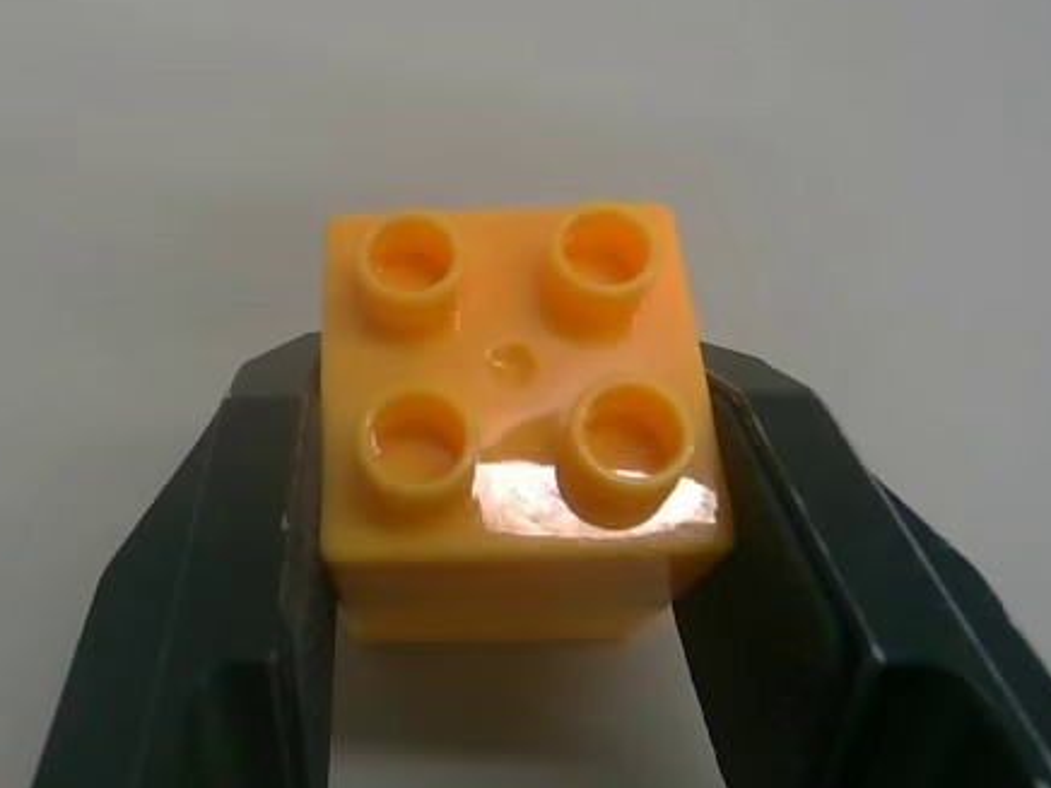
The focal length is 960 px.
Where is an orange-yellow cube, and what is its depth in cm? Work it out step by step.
Position in the image: (521, 478)
Edge pixels: (324, 431), (712, 418)
Apparent size = sqrt((712 - 324)^2 + (431 - 418)^2) = 388 px
Real size ≈ 3.1 cm
Distance from the camera = focal length * real size / apparent size = 960 * 3.1 / 388 = 7.7 cm
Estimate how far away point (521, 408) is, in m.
0.076
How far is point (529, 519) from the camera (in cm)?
7.2
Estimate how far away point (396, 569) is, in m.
0.073
